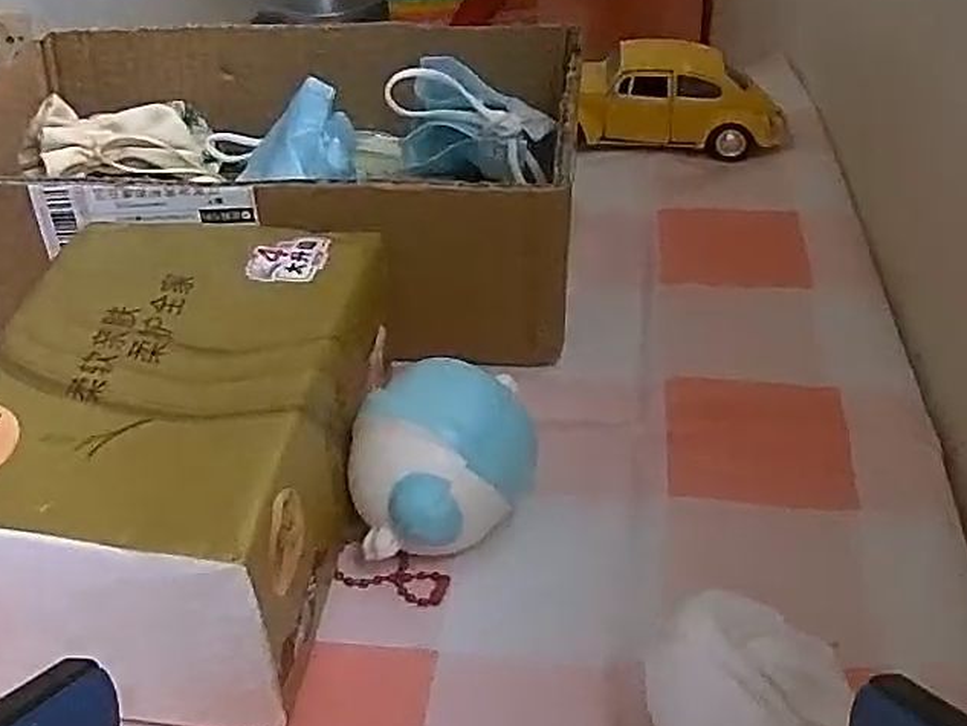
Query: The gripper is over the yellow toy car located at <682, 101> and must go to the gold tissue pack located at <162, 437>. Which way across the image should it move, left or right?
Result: Left
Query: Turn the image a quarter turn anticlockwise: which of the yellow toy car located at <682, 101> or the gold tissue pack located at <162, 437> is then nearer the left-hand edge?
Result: The yellow toy car
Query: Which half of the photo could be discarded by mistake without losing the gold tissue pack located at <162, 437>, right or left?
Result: Right
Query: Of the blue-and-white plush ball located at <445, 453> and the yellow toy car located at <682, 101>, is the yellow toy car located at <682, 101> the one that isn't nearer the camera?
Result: Yes
